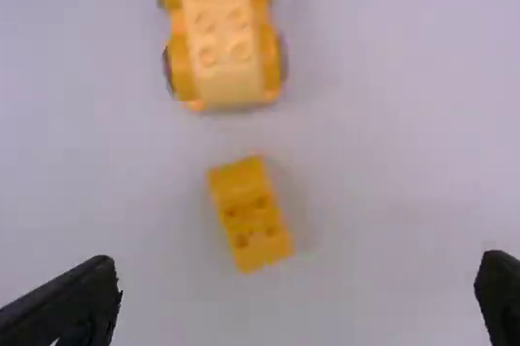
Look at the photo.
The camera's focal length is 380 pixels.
axial distance tip to the small yellow block at [249, 214]	0.093 metres
L/R of the small yellow block at [249, 214] w.r.t. gripper	Left
